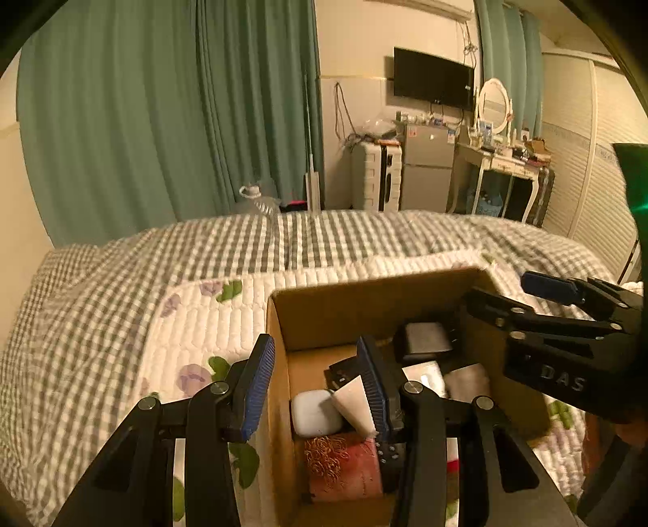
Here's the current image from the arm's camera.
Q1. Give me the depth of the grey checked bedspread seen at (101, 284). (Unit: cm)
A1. The grey checked bedspread seen at (101, 284) has a depth from the camera of 28.3 cm.

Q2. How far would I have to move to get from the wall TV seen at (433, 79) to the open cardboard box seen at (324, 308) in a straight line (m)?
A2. The 3D distance between the wall TV seen at (433, 79) and the open cardboard box seen at (324, 308) comes to 2.095 m.

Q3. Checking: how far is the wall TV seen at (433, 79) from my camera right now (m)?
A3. Seen from the camera, the wall TV seen at (433, 79) lies at a depth of 1.296 m.

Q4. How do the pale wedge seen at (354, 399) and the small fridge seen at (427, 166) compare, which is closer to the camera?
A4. Of the two, the pale wedge seen at (354, 399) and the small fridge seen at (427, 166), the one nearest the camera is the pale wedge.

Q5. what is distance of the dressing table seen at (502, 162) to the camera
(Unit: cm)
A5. The dressing table seen at (502, 162) appears at a camera distance of 130.8 cm.

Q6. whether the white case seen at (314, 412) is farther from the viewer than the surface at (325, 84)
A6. No

